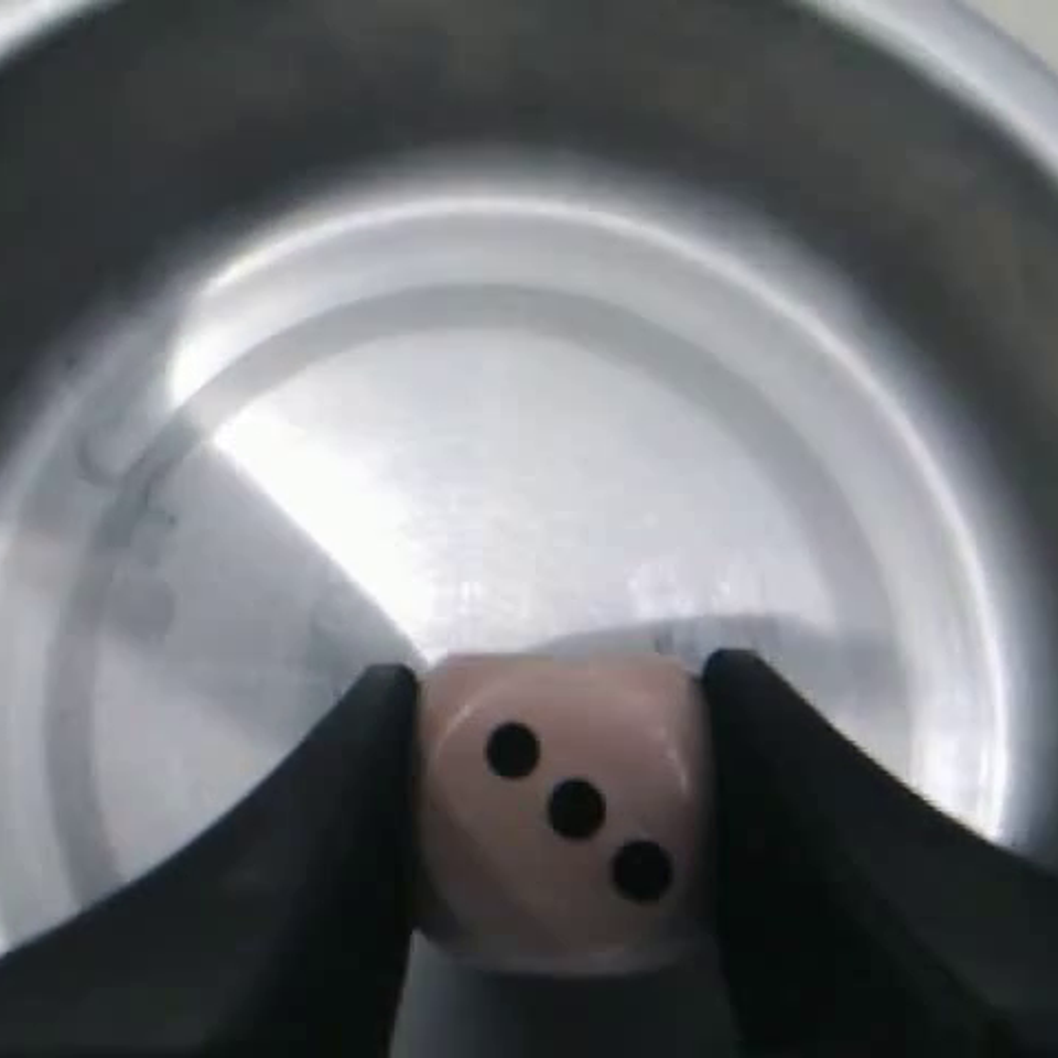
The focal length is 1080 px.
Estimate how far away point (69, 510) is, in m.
0.154
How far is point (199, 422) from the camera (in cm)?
15.6
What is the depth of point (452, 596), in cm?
15.0
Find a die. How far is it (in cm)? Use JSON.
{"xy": [565, 765], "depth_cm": 10.6}
